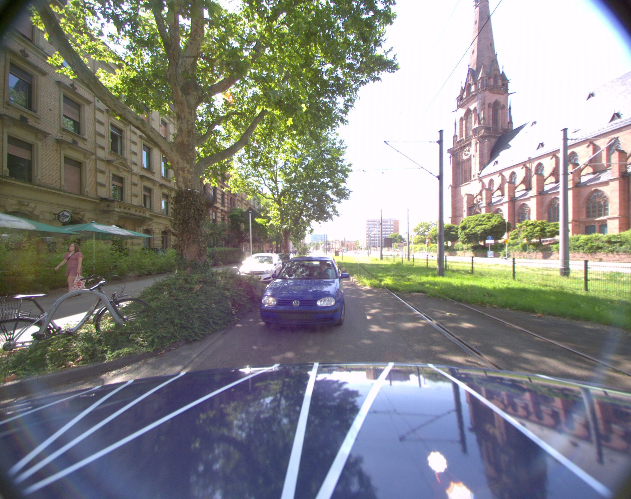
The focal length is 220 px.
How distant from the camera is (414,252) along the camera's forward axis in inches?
2415

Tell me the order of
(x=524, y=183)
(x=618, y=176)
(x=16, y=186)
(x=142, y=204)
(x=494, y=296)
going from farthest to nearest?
(x=524, y=183)
(x=618, y=176)
(x=142, y=204)
(x=16, y=186)
(x=494, y=296)

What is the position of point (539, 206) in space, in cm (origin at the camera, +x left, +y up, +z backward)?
(-4219, 860, -4197)

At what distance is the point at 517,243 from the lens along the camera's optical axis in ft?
112

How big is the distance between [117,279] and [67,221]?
6.43 meters

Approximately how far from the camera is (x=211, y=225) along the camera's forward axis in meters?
26.0

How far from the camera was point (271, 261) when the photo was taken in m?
12.1

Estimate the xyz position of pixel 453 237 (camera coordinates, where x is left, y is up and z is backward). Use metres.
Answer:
(-30.37, 3.26, -49.19)

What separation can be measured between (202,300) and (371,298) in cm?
532

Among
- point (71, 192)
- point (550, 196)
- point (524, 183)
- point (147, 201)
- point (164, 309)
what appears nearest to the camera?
point (164, 309)

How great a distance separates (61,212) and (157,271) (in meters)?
6.85

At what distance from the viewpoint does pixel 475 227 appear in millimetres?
39564

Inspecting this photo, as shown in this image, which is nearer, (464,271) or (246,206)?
(464,271)

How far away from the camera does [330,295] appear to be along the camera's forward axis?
14.6 feet

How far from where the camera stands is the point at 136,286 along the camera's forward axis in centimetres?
1023

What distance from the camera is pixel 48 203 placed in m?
12.6

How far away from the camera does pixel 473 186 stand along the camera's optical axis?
60735mm

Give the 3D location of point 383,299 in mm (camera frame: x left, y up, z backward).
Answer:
(-2232, -1599, -7460)

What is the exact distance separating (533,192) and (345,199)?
43.5 metres

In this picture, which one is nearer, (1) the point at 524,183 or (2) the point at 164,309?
(2) the point at 164,309

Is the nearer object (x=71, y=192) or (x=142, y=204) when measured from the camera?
(x=71, y=192)

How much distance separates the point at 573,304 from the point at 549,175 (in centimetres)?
5537

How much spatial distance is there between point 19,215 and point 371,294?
18.3 metres
